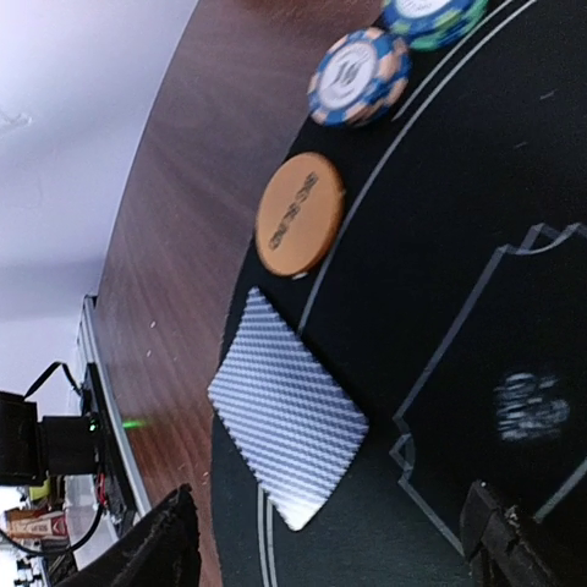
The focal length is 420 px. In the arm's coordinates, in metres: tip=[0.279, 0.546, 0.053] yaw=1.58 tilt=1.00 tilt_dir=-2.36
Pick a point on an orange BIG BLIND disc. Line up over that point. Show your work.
Orange BIG BLIND disc: pixel (300, 213)
Going straight down, the gripper lands at: (408, 489)
Error right in the picture ≈ -0.038 m
Error up in the picture ≈ 0.096 m
Picture right, in the arm's axes = (cos(yaw), sin(yaw)) = (cos(1.58), sin(1.58)) = (-0.009, 1.000)
Picture up, in the arm's axes = (-sin(yaw), cos(yaw)) = (-1.000, -0.009)
Move = error right × picture right + error up × picture up = -0.038 × (-0.009, 1.000) + 0.096 × (-1.000, -0.009) = (-0.096, -0.039) m
New position = tip + move = (0.279, 0.546) + (-0.096, -0.039) = (0.183, 0.507) m
Length of the move = √((-0.096)² + (-0.039)²) = 0.104 m
Already lined up (within 0.02 m)? 0.104 ≥ 0.02, so no
